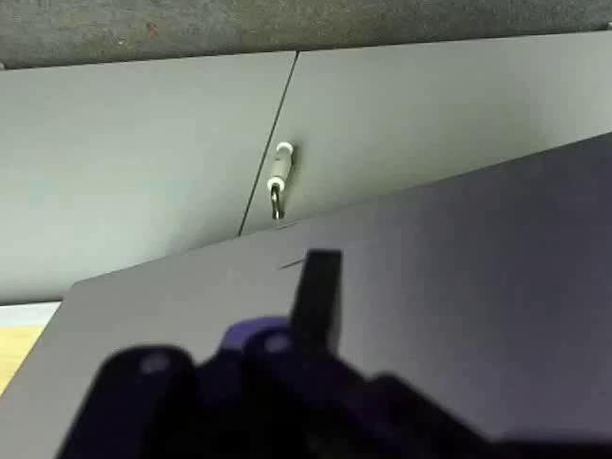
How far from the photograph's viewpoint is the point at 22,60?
4.969 feet

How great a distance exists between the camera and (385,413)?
0.091 metres

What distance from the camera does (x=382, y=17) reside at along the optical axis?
4.447 ft

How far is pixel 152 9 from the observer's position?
1.412 meters

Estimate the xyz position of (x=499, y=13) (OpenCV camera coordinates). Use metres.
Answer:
(0.377, -0.422, 1.323)

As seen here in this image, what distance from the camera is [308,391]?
0.333 ft

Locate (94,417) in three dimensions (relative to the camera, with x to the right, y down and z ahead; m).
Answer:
(-0.029, 0.026, 0.100)

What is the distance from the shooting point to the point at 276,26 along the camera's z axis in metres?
1.391

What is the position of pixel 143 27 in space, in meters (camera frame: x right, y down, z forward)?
(-0.320, -0.406, 1.434)

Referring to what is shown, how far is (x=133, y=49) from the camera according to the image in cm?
146.2

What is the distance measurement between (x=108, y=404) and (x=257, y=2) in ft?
4.445

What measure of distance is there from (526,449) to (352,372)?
0.089ft

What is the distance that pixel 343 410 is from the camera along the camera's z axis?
0.092 meters

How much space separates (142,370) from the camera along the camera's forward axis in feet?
0.358
